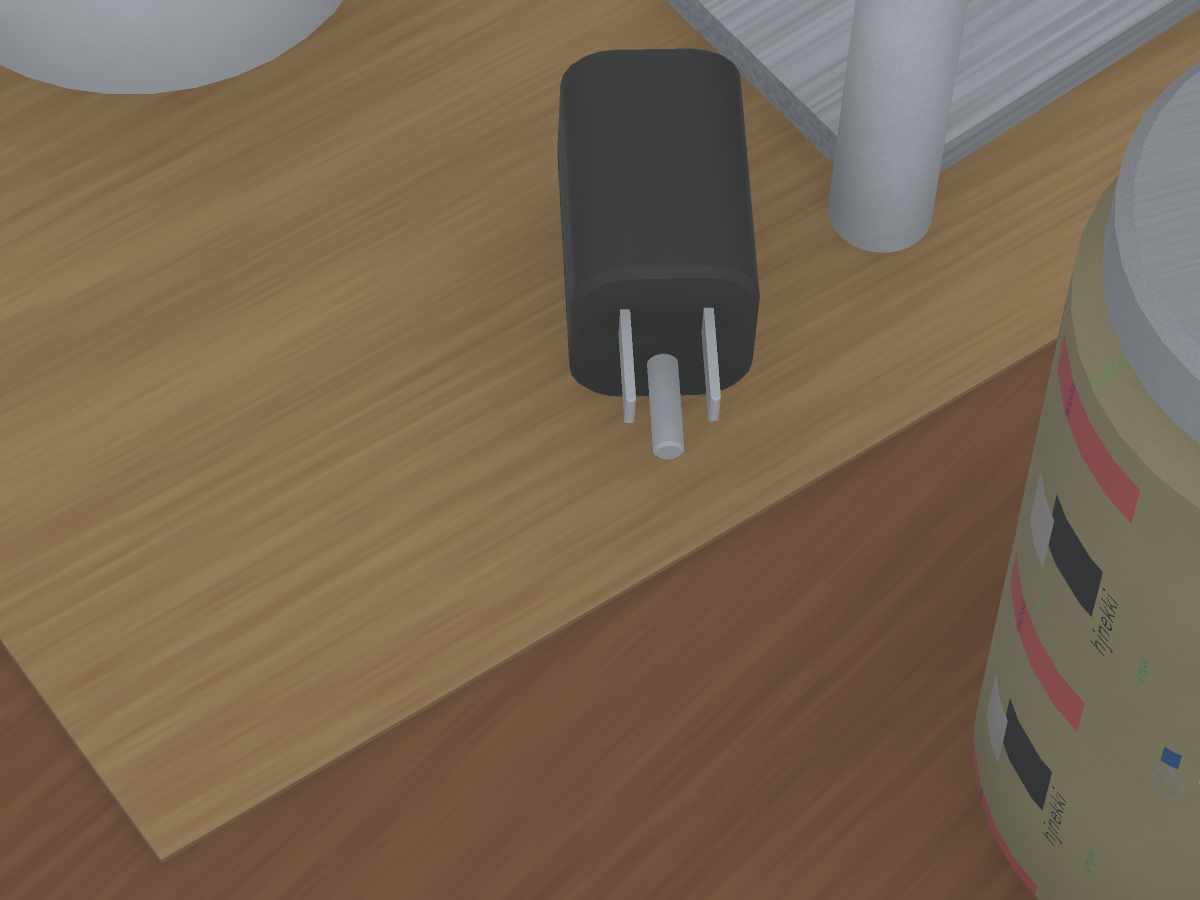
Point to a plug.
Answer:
[657,230]

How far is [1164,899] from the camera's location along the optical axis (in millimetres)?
579

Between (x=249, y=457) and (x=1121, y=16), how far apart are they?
0.17 meters

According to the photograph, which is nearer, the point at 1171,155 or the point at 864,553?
the point at 1171,155

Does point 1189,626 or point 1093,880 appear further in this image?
point 1093,880

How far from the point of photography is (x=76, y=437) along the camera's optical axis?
0.65 m

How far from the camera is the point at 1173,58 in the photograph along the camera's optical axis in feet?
2.29

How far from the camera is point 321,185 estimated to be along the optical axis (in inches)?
26.61

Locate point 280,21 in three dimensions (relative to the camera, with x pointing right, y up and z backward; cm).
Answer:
(-5.2, 7.0, -68.4)

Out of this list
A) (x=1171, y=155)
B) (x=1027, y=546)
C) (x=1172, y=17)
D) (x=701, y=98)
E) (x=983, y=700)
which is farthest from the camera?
(x=1172, y=17)

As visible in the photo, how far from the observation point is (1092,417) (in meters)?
0.52

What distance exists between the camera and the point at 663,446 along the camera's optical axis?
63.5 cm

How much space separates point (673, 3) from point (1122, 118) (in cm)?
7.7

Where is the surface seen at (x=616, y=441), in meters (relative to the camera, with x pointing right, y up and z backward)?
(0.003, 0.001, -0.650)

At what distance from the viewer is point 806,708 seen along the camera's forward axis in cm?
62.6

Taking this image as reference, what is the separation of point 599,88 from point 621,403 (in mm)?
49

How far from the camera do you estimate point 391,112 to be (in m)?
0.69

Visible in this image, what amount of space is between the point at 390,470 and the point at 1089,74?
139 millimetres
